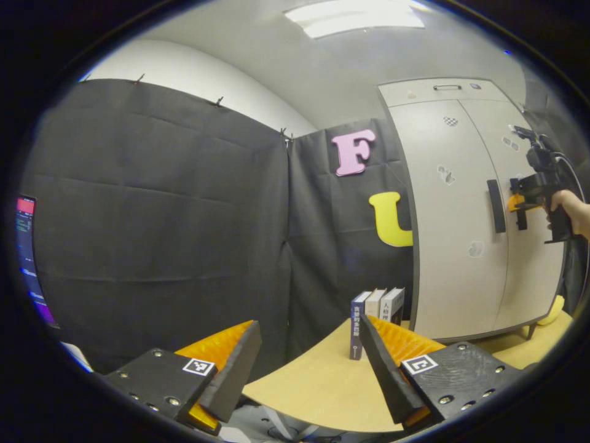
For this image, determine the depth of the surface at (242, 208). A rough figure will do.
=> From where the picture was taken, the surface at (242, 208) is about 42 inches away.
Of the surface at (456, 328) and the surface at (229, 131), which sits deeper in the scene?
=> From the camera's viewpoint, the farther of the surface at (456, 328) and the surface at (229, 131) is the surface at (229, 131).
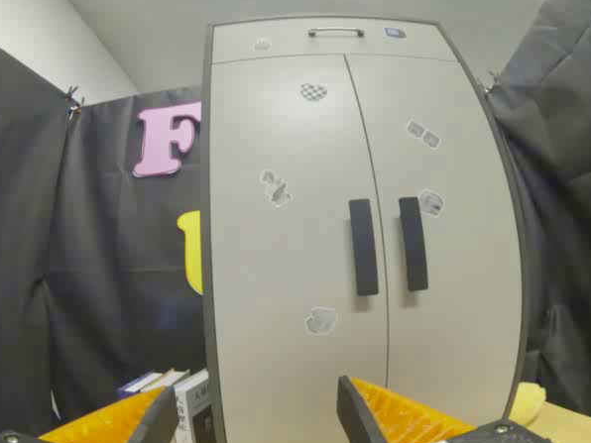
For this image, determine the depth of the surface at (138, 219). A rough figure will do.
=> From where the picture was taken, the surface at (138, 219) is about 45 inches away.
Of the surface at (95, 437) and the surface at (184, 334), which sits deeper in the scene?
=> From the camera's viewpoint, the farther of the surface at (95, 437) and the surface at (184, 334) is the surface at (184, 334).
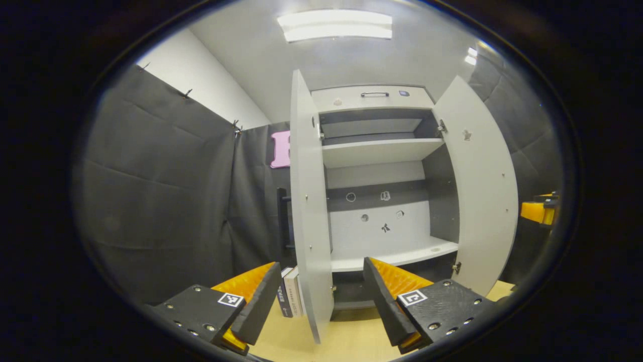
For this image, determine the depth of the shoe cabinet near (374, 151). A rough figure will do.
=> From where the picture was taken, the shoe cabinet near (374, 151) is about 13 inches away.
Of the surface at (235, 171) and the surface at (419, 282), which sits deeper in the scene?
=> From the camera's viewpoint, the farther of the surface at (235, 171) and the surface at (419, 282) is the surface at (235, 171).
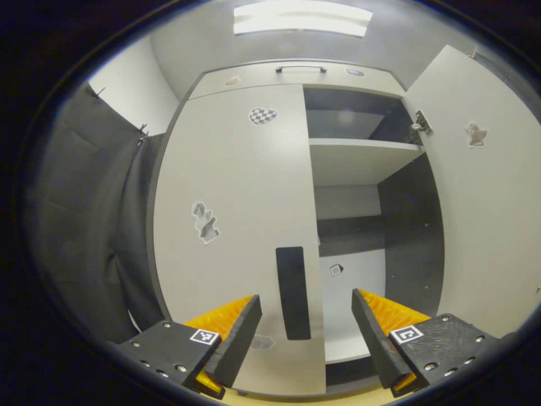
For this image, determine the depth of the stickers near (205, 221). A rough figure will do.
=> From where the picture was taken, the stickers near (205, 221) is about 11 inches away.
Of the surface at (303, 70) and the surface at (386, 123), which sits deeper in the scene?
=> From the camera's viewpoint, the farther of the surface at (303, 70) and the surface at (386, 123) is the surface at (386, 123).
